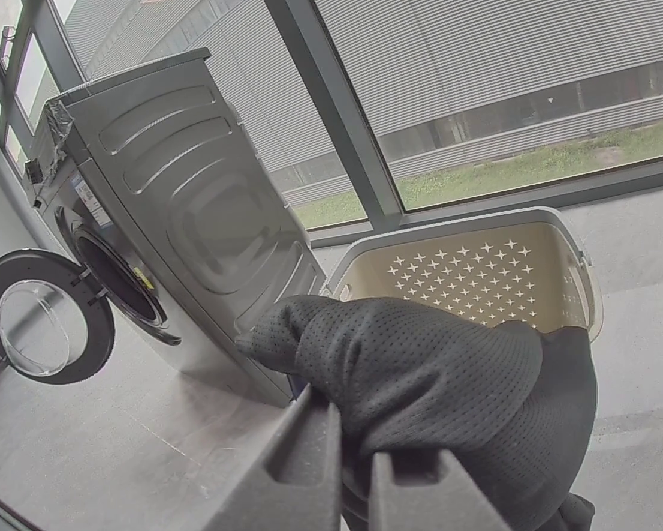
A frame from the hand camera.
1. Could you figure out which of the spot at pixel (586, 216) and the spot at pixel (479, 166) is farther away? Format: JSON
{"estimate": "spot at pixel (479, 166)"}
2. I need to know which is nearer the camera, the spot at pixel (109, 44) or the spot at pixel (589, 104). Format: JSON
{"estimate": "spot at pixel (589, 104)"}
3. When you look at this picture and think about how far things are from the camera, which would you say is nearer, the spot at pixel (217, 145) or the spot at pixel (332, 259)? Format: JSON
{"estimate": "spot at pixel (217, 145)"}
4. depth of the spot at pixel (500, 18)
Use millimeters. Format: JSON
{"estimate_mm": 613}
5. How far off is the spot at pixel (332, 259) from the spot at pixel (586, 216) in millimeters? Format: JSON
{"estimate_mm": 923}
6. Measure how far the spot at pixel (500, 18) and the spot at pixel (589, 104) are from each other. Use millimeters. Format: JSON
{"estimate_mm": 382}
